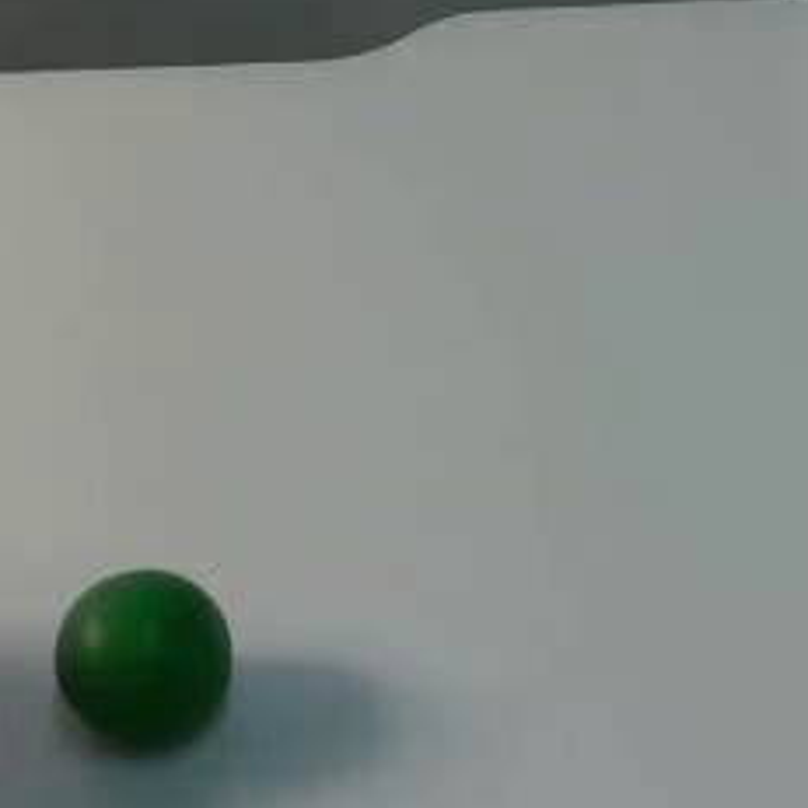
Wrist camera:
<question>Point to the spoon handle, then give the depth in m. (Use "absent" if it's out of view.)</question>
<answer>absent</answer>
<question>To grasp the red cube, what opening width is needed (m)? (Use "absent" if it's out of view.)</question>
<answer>absent</answer>
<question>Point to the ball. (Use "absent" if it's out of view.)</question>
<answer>(145,655)</answer>
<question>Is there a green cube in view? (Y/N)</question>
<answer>N</answer>
